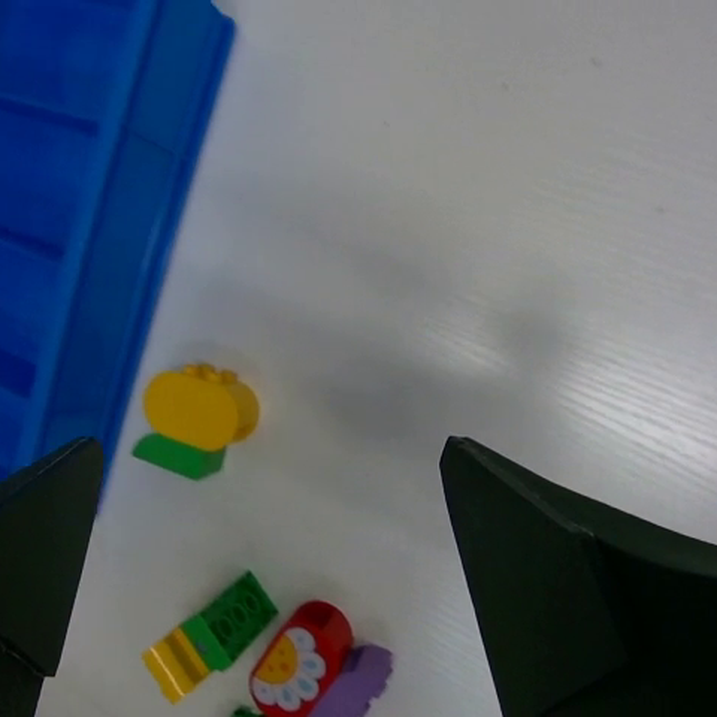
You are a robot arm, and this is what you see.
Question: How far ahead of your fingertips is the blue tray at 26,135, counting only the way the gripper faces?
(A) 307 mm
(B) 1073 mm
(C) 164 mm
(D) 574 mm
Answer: (A)

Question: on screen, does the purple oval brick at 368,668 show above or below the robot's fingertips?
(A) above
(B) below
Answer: (B)

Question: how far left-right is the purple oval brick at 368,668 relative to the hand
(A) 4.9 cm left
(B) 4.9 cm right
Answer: (B)

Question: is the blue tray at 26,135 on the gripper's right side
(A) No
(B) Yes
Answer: (A)

